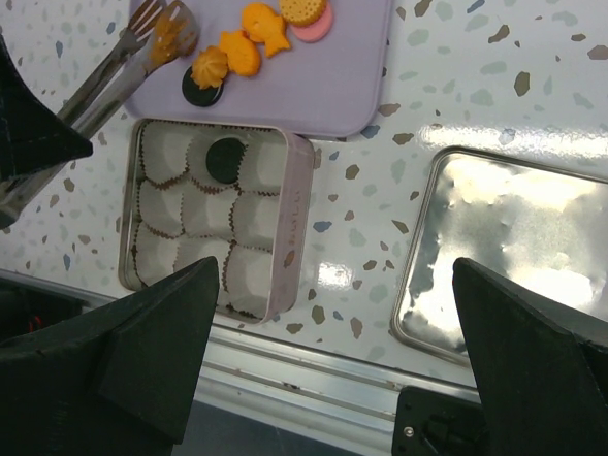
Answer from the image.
Query: Sorting the image centre and the black cookie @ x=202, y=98 by x descending, which comes first, the object or the centre?
Result: the centre
Query: Which side of the black cookie do I nudge, right or left, so it ends up farther from the middle of the image?
Result: right
